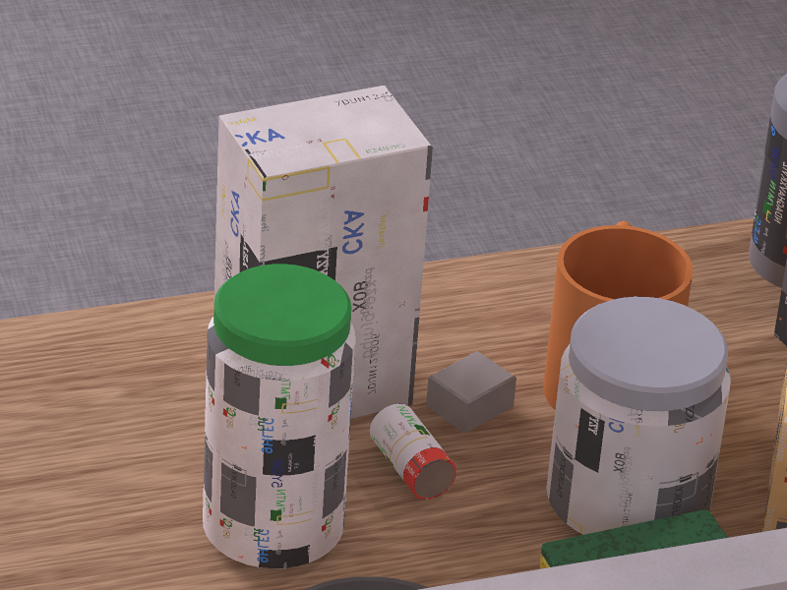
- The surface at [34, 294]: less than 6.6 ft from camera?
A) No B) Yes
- A) No
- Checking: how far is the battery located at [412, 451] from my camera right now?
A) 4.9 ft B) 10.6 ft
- A) 4.9 ft
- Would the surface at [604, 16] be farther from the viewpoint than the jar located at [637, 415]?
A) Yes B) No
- A) Yes
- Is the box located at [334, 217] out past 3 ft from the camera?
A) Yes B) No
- A) Yes
